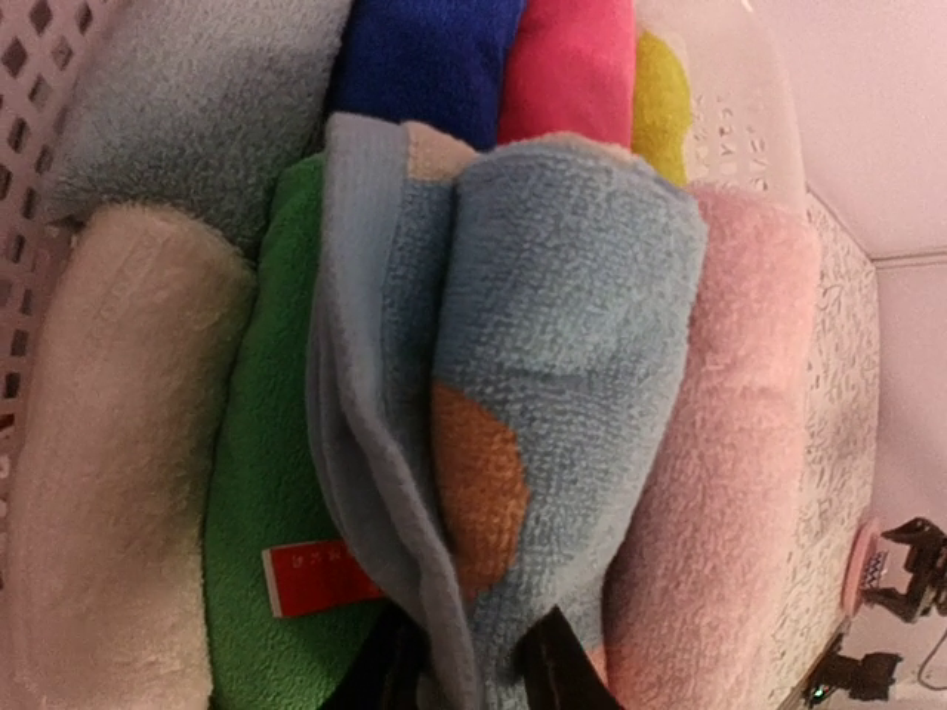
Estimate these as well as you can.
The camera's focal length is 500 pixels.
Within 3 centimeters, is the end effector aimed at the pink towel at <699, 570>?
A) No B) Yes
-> A)
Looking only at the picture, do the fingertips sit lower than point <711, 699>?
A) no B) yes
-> A)
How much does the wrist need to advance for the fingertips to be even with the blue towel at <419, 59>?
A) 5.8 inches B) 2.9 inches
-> B)
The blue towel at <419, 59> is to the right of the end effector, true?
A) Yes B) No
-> B)
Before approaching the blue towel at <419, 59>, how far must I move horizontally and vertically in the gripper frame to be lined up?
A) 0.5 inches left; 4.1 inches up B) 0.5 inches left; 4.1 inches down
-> A)
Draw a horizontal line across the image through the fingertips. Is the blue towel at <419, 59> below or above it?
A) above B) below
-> A)
